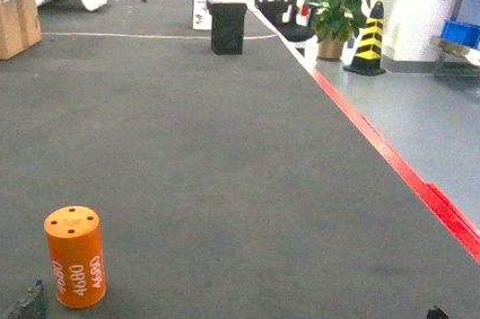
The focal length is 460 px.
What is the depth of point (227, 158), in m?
0.68
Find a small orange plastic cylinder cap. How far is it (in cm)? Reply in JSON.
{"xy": [70, 227], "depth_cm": 36.8}
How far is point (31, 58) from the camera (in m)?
1.18
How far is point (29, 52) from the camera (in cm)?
122.7
